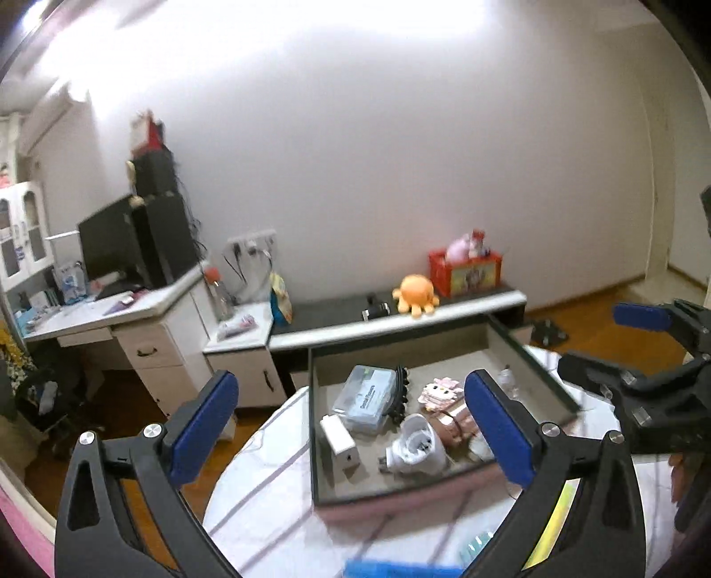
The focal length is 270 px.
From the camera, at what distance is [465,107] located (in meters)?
1.07

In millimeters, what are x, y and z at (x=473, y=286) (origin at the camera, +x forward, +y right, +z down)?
(1214, 596, -31)

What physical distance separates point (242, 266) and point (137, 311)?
0.60 metres

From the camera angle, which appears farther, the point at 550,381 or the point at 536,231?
the point at 536,231

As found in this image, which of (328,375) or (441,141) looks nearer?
(328,375)

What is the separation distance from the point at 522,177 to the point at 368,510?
166.2 centimetres

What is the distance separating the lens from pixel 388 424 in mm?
301

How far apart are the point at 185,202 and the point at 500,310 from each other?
5.182 feet

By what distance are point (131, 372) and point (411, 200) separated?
2266 mm

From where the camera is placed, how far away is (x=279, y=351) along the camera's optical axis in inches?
42.07

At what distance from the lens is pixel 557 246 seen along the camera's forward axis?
1.41 m

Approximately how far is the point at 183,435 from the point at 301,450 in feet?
0.86

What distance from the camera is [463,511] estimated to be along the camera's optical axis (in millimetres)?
181

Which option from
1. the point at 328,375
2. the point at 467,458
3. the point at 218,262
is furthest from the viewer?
the point at 218,262

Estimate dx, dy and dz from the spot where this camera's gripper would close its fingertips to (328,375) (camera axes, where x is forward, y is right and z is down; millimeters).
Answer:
(254, -30, 84)

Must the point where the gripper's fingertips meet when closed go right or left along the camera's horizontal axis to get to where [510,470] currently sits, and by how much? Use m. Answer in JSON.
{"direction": "right", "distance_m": 0.052}

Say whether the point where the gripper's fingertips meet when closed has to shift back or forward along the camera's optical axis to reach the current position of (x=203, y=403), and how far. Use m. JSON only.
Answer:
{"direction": "back", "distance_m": 0.050}

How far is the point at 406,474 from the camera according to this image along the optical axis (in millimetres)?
233

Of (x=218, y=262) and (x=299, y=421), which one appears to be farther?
(x=218, y=262)

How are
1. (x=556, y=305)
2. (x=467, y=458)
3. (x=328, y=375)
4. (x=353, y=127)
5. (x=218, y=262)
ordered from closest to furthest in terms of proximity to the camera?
(x=467, y=458) → (x=328, y=375) → (x=353, y=127) → (x=218, y=262) → (x=556, y=305)

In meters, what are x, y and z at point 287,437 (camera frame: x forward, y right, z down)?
(0.304, -0.077, 0.181)

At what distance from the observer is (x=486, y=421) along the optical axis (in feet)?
0.28

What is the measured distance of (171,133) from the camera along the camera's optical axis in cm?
98.5

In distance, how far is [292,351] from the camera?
107.3 cm

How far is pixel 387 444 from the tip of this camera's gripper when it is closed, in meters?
0.20

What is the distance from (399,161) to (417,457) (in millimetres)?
1242

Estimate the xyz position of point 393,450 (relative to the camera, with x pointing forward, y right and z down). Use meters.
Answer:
(0.231, 0.043, 0.152)
